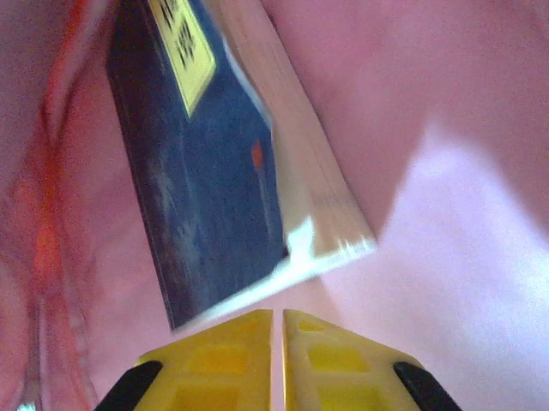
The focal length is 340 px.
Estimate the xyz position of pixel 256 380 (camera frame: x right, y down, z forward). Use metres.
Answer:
(-0.003, 0.031, 0.059)

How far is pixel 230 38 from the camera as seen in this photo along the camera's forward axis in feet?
0.401

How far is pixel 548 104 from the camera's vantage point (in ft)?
0.264

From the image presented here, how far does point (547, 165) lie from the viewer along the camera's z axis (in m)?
0.082

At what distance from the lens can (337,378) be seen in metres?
0.061

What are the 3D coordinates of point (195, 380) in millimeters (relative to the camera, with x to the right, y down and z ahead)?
(-14, 31, 59)

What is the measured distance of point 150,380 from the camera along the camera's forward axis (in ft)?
0.191

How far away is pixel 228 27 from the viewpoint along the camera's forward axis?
124 mm

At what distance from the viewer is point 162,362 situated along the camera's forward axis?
0.064m

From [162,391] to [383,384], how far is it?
37 mm

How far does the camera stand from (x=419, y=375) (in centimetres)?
6.0

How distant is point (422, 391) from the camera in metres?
0.055

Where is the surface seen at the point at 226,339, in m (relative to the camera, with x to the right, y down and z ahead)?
(-0.010, 0.029, 0.073)
